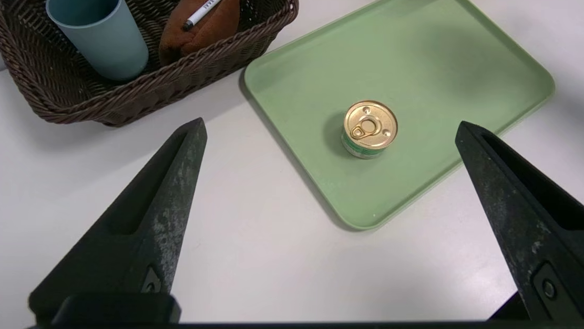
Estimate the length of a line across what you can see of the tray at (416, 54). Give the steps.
Physical size ≈ 26.7 cm
Edges: (346, 15), (457, 163)
Size in the image = √((457 - 346)² + (163 - 15)²) = 185 px
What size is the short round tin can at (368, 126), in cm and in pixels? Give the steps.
Physical size ≈ 7.2 cm
Edges: (346, 149), (388, 107)
Size in the image = √((388 - 346)² + (149 - 107)²) = 59 px
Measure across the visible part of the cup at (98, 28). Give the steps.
Physical size ≈ 7.1 cm
Edges: (77, 48), (126, 5)
Size in the image = √((126 - 77)² + (48 - 5)²) = 65 px
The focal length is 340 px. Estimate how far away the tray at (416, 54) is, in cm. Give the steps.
Depth = focal length × physical size / size in the image = 340 × 26.7 / 185 = 49.1 cm
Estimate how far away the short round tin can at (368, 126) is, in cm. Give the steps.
Depth = focal length × physical size / size in the image = 340 × 7.2 / 59 = 41.5 cm
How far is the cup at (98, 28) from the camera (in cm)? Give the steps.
Depth = focal length × physical size / size in the image = 340 × 7.1 / 65 = 37.1 cm
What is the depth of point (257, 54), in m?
0.454
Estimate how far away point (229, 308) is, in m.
0.344
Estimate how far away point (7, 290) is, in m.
0.338
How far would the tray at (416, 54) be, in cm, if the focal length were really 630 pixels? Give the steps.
Depth = focal length × physical size / size in the image = 630 × 26.7 / 185 = 90.9 cm
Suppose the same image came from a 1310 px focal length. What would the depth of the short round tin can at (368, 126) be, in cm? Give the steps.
Depth = focal length × physical size / size in the image = 1310 × 7.2 / 59 = 159.9 cm
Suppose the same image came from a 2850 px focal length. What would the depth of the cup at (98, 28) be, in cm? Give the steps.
Depth = focal length × physical size / size in the image = 2850 × 7.1 / 65 = 311.3 cm
